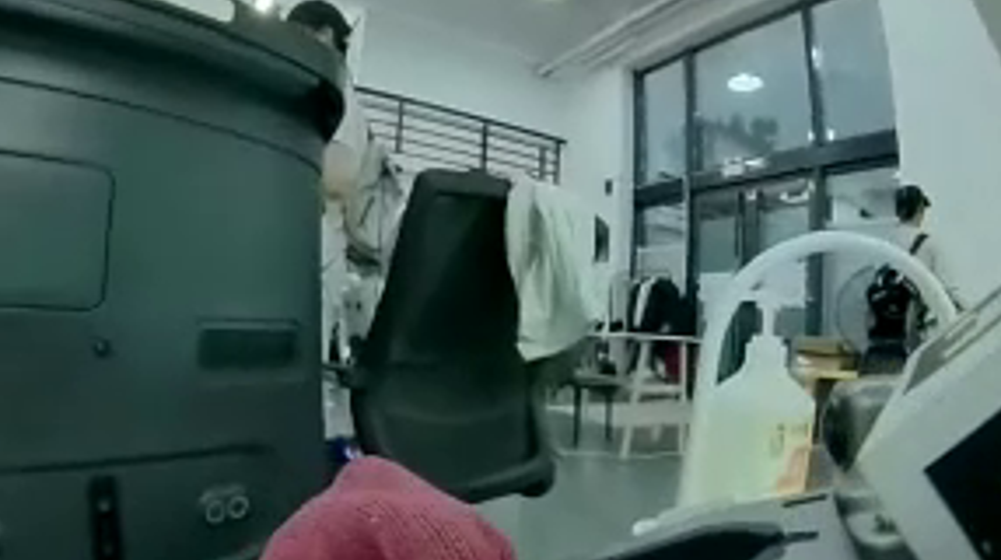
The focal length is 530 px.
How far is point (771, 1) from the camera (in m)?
4.51
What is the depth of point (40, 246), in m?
0.36
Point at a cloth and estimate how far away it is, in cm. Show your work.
Position in the image: (551, 229)
Endpoints: (544, 184), (562, 351)
Apparent size = √((562 − 544)² + (351 − 184)²) = 168 px
True size ≈ 29.2 cm
Distance from the camera = focal length × true size / apparent size = 530 × 29.2 / 168 = 92.1 cm
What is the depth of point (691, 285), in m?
5.99
